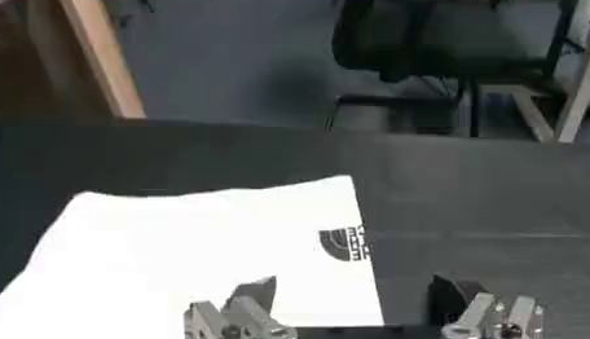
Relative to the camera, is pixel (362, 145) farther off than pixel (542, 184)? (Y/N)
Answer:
Y
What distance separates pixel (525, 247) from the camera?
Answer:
~8.8 in
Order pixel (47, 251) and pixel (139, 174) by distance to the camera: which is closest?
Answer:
pixel (47, 251)
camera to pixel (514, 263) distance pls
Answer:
~8.5 in
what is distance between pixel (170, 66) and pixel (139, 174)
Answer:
~89.5 in
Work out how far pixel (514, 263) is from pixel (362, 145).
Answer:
~5.3 in
